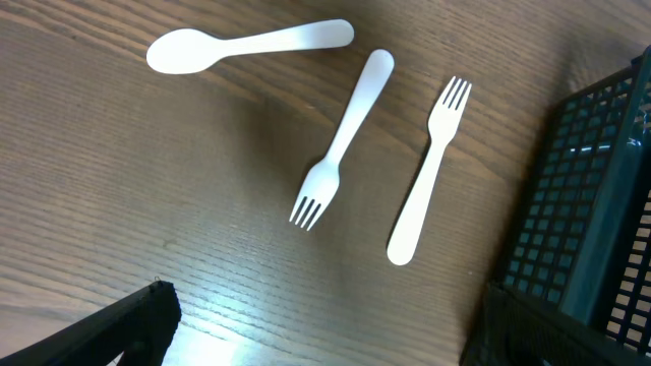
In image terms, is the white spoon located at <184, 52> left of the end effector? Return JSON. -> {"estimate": true}
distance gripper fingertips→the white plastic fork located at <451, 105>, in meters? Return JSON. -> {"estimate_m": 0.240}
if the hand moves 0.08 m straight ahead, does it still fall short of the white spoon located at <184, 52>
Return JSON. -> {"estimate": true}
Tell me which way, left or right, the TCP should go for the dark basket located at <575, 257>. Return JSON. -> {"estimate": "right"}
